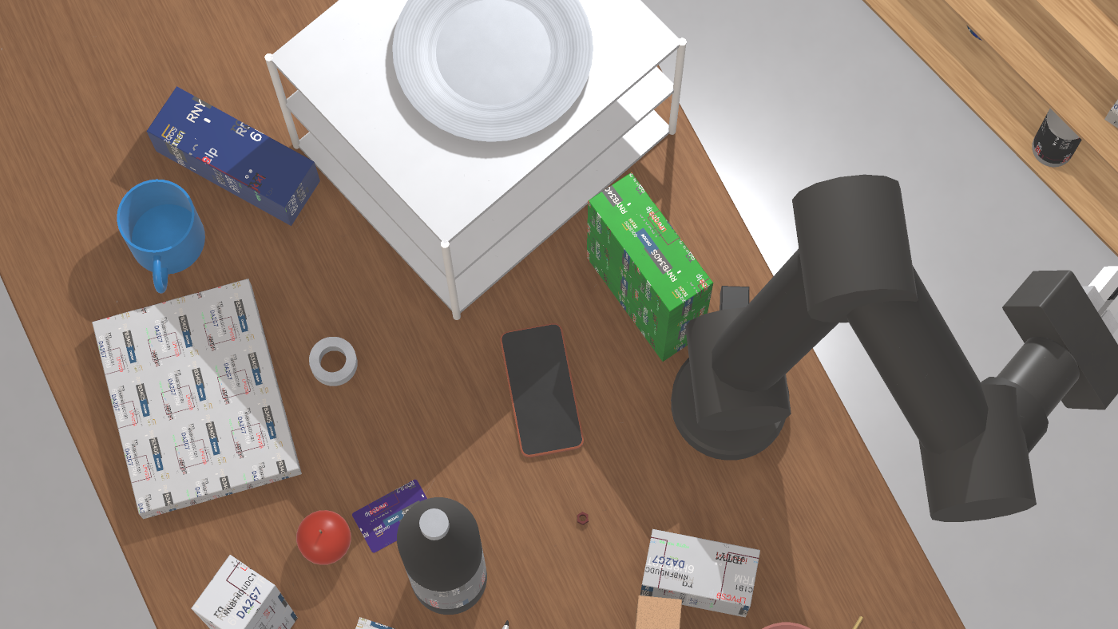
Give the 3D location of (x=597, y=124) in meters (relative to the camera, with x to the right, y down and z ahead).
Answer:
(0.045, -0.221, 2.697)

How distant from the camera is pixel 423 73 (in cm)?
256.2

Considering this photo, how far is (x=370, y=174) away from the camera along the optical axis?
268.0cm

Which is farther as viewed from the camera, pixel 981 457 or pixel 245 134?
pixel 245 134

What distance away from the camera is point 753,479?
2719 mm

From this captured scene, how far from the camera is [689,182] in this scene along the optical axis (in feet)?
9.269

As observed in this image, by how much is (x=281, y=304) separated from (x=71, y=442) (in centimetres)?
77.6

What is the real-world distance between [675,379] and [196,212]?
0.600 m

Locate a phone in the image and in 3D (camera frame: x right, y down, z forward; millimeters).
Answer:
[541,390], at (-20, 90, 2742)

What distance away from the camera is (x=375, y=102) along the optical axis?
256.3 cm

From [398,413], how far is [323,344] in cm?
12.1

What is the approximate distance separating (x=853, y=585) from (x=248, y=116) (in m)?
0.926

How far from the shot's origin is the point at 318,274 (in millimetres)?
2794

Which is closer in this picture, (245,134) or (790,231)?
(245,134)

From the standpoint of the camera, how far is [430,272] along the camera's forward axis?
2785mm

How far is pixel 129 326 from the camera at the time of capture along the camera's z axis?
2.744 m

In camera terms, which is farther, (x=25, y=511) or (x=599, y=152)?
(x=25, y=511)

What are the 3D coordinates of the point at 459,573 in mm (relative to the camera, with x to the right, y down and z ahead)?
(-105, 274, 2459)
